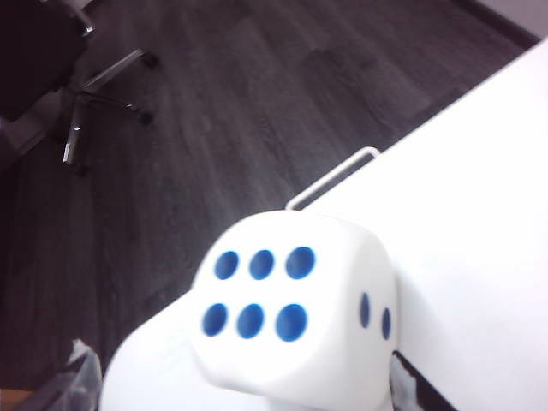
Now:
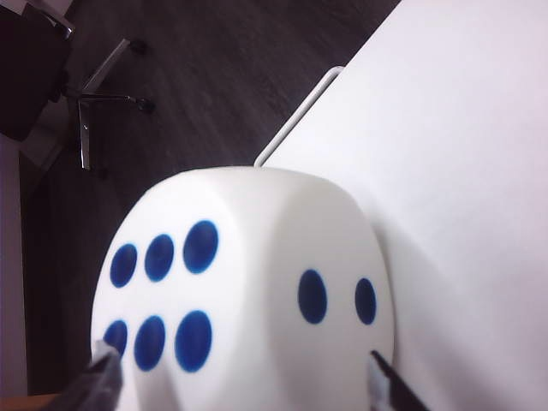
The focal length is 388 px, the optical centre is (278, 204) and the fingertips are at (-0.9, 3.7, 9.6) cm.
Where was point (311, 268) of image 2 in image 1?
[365, 291]
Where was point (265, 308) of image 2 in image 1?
[344, 310]
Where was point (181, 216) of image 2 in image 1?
[282, 240]
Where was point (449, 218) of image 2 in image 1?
[449, 279]
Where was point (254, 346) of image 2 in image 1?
[336, 333]
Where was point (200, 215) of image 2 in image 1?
[300, 243]
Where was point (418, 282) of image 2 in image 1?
[420, 318]
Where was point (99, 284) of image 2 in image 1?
[200, 274]
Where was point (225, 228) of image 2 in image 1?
[320, 254]
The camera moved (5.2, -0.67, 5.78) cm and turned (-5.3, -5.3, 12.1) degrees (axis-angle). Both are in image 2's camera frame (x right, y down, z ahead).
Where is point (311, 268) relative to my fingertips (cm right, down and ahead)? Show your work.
Same point in image 1: (365, 291)
Lens distortion: small
With the camera's turn undone = (365, 291) rotated by (5.3, 5.3, -12.1) degrees = (415, 232)
Disparity in x = 415 − 311 = 104 px
Pixels from centre = 415 − 278 = 137 px
Depth = (focal length × move right − pixels from centre × move ahead) / disparity = (388 × 5.2 − 137 × 5.78) / 104 = (2017.6 − 791.86) / 104 = 1225.74 / 104 = 11.8 cm
Right of the camera = (x − centre x) × depth / focal length = (311 − 278) × 11.8 / 388 = 1.0 cm
Down from the camera = (y − centre y) × depth / focal length = (268 − 204) × 11.8 / 388 = 1.9 cm
From the fingertips = (right, down, depth) − fingertips = (1.0, 1.9, 11.8) − (-0.9, 3.7, 9.6) = (1.9, -1.8, 2.2) cm
Is that point where the fingertips would close? no
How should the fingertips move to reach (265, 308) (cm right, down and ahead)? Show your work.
Same point in image 1: (344, 310)
Lens distortion: small
With the camera's turn undone = (344, 310) rotated by (5.3, 5.3, -12.1) degrees = (397, 255)
Disparity in x = 397 − 265 = 132 px
Pixels from centre = 397 − 278 = 119 px
Depth = (focal length × move right − pixels from centre × move ahead) / disparity = (388 × 5.2 − 119 × 5.78) / 132 = (2017.6 − 687.82) / 132 = 1329.78 / 132 = 10.1 cm
Right of the camera = (x − centre x) × depth / focal length = (265 − 278) × 10.1 / 388 = -0.3 cm
Down from the camera = (y − centre y) × depth / focal length = (308 − 204) × 10.1 / 388 = 2.7 cm
From the fingertips = (right, down, depth) − fingertips = (-0.3, 2.7, 10.1) − (-0.9, 3.7, 9.6) = (0.6, -1.0, 0.5) cm
Is that point where the fingertips would close? maybe
